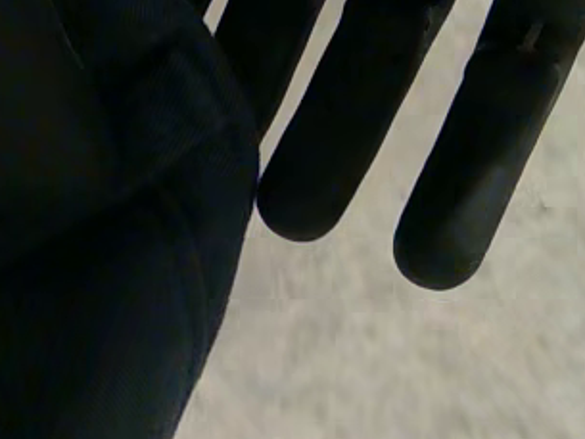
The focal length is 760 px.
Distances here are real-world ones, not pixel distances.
- pixel (468,432) ↔ pixel (576,319) distance: 104 mm
- pixel (514,336) depth value: 528 mm
- distance from camera to pixel (468,432): 524 mm
- pixel (520,286) camera depth: 532 mm
- real distance pixel (384,207) to pixel (514,336): 125 mm
- distance camera to pixel (384,207): 556 mm
- measured depth of pixel (539,227): 535 mm
